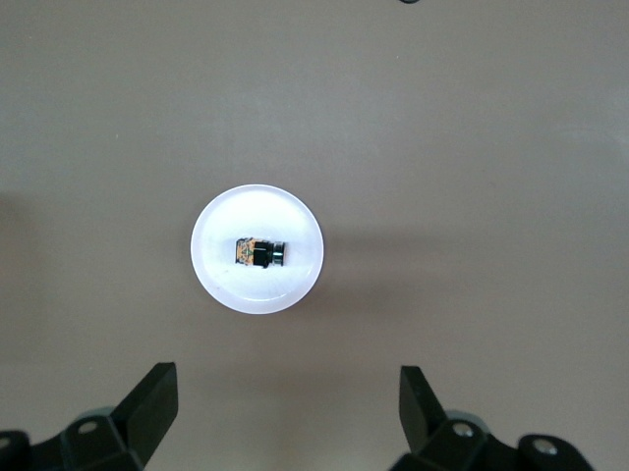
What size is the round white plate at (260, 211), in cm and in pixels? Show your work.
True span ≈ 18.5 cm
Opposite edges: (210, 202), (304, 296)
Apparent span = √((304 − 210)² + (296 − 202)²) = 133 px
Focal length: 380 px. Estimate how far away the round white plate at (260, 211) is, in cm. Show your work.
Distance = focal length × true span / apparent span = 380 × 18.5 / 133 = 52.9 cm
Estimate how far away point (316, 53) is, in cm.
50.6
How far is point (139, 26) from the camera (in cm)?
49.6
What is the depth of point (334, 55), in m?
0.507
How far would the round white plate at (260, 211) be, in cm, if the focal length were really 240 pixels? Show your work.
Distance = focal length × true span / apparent span = 240 × 18.5 / 133 = 33.4 cm
